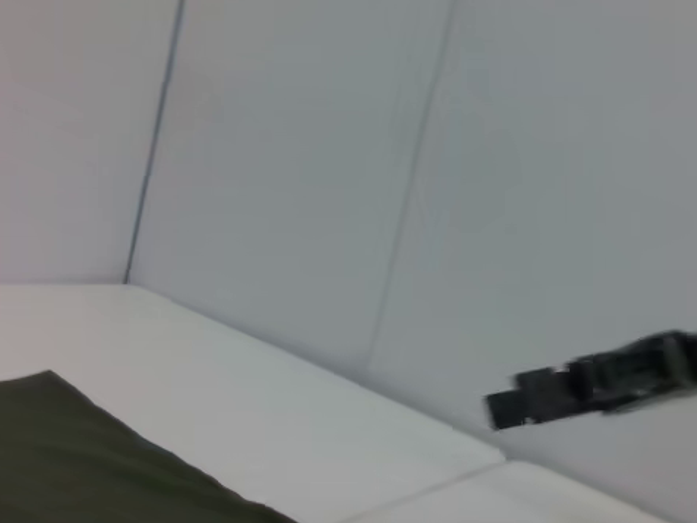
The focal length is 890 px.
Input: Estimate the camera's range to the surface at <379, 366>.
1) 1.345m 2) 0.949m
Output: 2
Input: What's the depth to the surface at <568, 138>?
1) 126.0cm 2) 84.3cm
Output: 2
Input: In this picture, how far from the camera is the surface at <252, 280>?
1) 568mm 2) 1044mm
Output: 2
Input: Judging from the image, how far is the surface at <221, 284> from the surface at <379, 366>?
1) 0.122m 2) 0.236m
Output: 2
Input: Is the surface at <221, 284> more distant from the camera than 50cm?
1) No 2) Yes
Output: 2
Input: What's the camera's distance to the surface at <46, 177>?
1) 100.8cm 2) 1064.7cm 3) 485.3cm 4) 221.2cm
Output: 1
